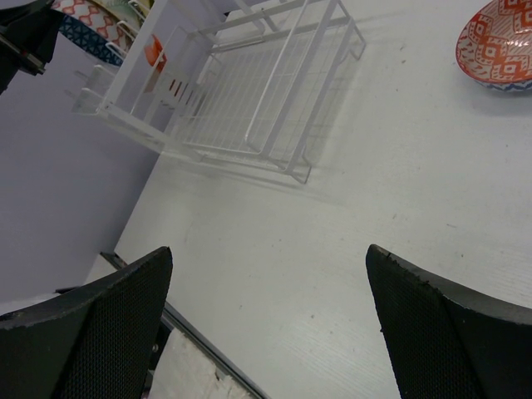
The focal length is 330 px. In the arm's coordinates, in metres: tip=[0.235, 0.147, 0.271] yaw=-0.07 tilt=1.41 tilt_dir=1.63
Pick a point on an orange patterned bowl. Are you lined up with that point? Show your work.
Orange patterned bowl: pixel (494, 46)
Where the gripper would land, going straight down: (431, 315)
Gap right in the picture ≈ 0.134 m
Gap up in the picture ≈ 0.277 m
Picture right, in the arm's axes = (cos(yaw), sin(yaw)) = (cos(-0.07), sin(-0.07)) = (0.998, -0.070)
Picture up, in the arm's axes = (-sin(yaw), cos(yaw)) = (0.070, 0.998)
Move = gap right × picture right + gap up × picture up = 0.134 × (0.998, -0.070) + 0.277 × (0.070, 0.998) = (0.153, 0.267) m
New position = tip + move = (0.235, 0.147) + (0.153, 0.267) = (0.388, 0.414) m
Distance to move = √(0.153² + 0.267²) = 0.308 m
Lined up (within 0.02 m)? 0.308 ≥ 0.02, so no
